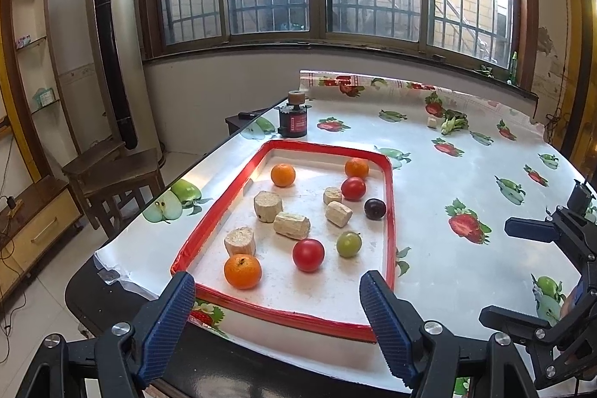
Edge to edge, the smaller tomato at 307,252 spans 3.1 cm.
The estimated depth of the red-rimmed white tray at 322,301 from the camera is 23.4 cm.
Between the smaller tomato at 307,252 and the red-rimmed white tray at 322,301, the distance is 4.9 cm.
